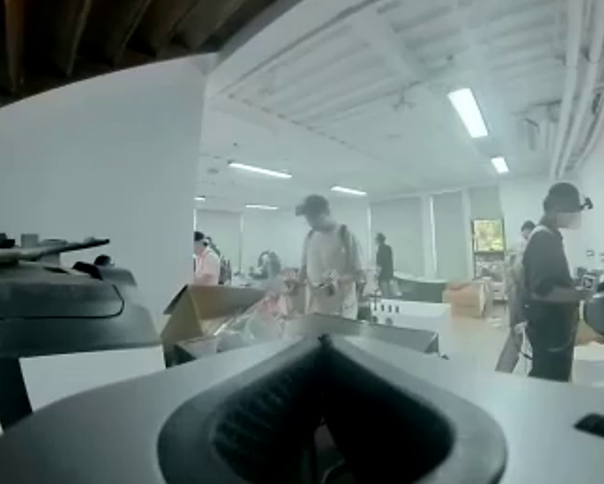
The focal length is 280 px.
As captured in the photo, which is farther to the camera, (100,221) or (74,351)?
(100,221)

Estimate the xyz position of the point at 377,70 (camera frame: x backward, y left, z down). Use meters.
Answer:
(-2.172, -0.661, -1.501)

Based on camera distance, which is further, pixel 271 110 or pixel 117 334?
pixel 271 110

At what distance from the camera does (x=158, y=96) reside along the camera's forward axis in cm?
160.5

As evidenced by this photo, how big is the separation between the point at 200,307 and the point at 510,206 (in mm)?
5167

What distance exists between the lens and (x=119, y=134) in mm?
1457

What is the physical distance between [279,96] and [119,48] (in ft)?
5.800

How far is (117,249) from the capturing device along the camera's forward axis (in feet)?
5.002

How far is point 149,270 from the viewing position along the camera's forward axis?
66.26 inches

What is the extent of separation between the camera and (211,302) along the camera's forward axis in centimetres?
138.9

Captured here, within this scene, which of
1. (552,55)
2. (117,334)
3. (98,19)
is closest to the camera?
(117,334)

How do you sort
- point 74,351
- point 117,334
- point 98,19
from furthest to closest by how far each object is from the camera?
1. point 98,19
2. point 117,334
3. point 74,351

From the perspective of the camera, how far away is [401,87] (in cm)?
213.9

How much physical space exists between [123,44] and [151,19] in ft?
0.658

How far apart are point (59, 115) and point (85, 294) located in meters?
1.458

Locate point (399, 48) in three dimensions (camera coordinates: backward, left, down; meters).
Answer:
(-1.718, -0.716, -1.409)

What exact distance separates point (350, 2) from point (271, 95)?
1.579 meters

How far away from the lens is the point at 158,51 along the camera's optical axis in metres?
1.405

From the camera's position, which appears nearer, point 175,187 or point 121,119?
point 121,119

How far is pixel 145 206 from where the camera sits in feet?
5.384

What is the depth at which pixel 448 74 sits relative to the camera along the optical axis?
6.796 ft

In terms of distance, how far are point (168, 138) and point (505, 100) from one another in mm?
3369

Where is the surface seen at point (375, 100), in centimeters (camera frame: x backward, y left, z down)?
(-266.8, -76.3, -146.2)
